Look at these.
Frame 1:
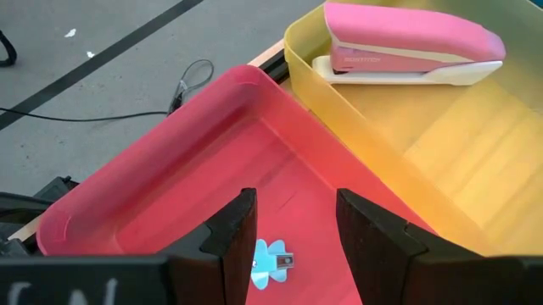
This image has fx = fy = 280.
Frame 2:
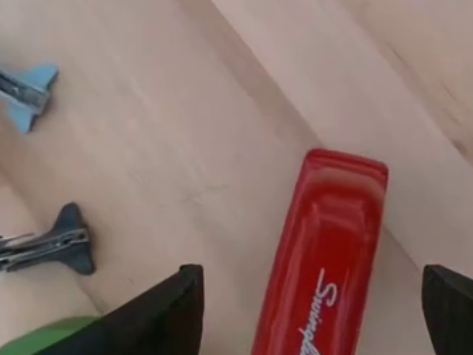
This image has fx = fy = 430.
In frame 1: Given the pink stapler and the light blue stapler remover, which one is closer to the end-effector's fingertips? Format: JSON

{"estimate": "light blue stapler remover"}

